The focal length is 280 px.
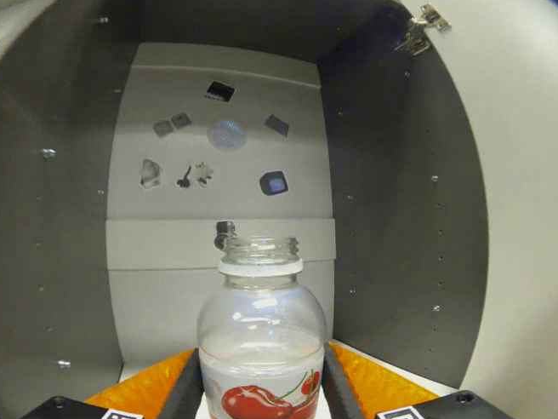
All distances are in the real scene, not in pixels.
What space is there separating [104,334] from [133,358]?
9.9cm

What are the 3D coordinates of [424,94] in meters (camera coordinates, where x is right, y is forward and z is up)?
(0.180, 0.272, 0.161)

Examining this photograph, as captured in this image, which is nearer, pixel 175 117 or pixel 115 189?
pixel 115 189

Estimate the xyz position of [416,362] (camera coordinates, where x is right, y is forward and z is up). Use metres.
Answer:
(0.174, 0.252, -0.205)

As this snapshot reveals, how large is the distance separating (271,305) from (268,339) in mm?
17

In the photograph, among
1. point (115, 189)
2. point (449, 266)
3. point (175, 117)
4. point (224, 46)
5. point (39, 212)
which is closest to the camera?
point (39, 212)

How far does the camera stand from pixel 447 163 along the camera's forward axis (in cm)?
25.1

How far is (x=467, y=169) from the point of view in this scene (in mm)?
226

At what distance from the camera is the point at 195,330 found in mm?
335

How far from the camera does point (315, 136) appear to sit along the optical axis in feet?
1.574

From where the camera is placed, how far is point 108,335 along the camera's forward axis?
10.10 inches

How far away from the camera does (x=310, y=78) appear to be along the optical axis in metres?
0.503

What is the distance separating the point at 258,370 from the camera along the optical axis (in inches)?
3.66

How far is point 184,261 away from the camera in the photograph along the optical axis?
0.347 metres

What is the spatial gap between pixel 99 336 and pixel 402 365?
0.372 metres

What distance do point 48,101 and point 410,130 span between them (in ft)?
1.218

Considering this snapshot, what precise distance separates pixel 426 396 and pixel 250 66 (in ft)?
1.846

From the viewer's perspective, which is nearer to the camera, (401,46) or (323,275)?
(401,46)

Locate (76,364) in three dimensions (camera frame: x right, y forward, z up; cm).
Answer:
(-16.6, 14.2, -14.3)

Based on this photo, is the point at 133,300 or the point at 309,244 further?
the point at 309,244

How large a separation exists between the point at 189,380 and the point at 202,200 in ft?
1.020

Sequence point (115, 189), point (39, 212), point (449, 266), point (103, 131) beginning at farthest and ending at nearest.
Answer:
1. point (115, 189)
2. point (103, 131)
3. point (449, 266)
4. point (39, 212)

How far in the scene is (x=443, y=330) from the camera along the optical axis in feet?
0.752
